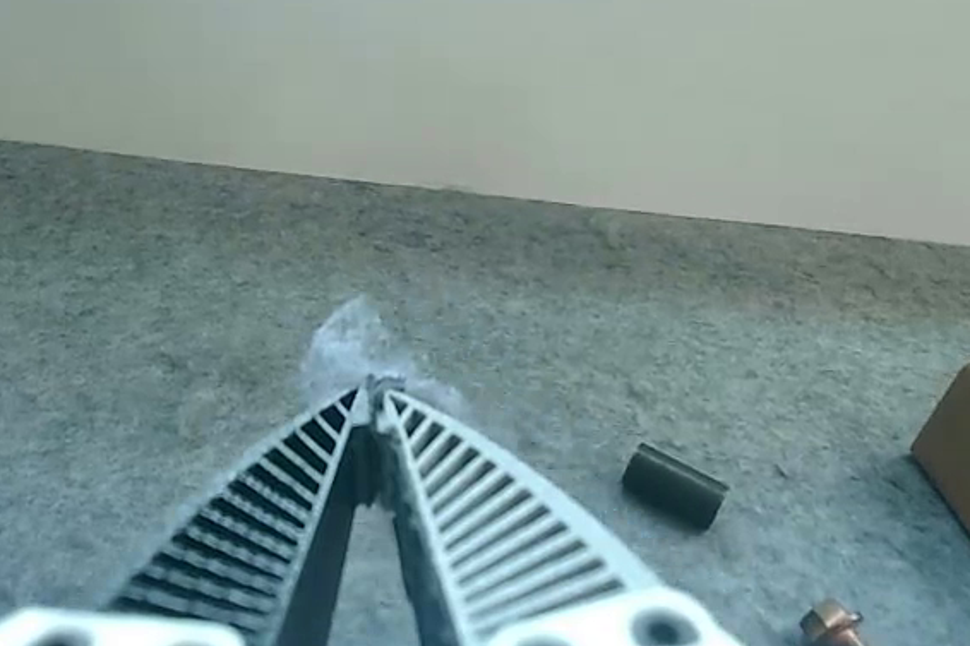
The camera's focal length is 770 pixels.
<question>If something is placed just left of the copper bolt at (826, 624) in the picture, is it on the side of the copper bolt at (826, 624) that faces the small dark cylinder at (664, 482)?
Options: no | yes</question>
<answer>yes</answer>
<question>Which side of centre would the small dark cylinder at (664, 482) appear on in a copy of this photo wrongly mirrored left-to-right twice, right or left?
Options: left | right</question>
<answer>right</answer>
